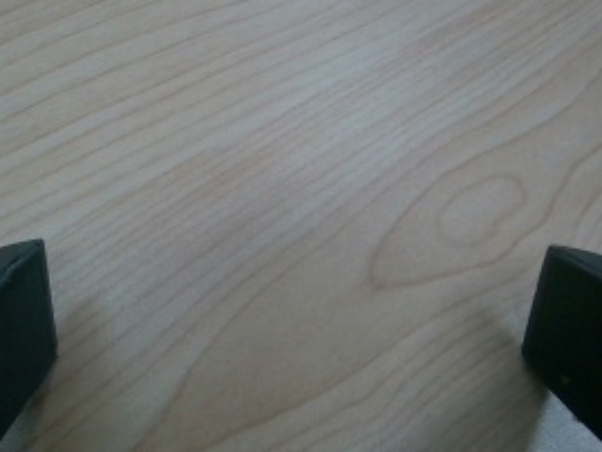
the depth at pixel (x=491, y=305)?
Answer:
around 10.5 centimetres
How far is pixel (x=453, y=45) from pixel (x=54, y=211)?
Answer:
around 11.1 centimetres
Where along the depth axis is pixel (x=54, y=211), counting from the camera?
Answer:
around 10.3 centimetres
Measure pixel (x=453, y=43) to pixel (x=278, y=191), straight line.
Answer:
around 6.8 centimetres
Please tell me the depth of pixel (x=74, y=30) as seen from the camera.
Answer:
around 12.8 centimetres
Quick one: depth of pixel (x=453, y=43)?
Answer:
around 13.9 centimetres
Please report the distance between the lens and pixel (x=278, y=191).
Answer:
around 11.2 centimetres
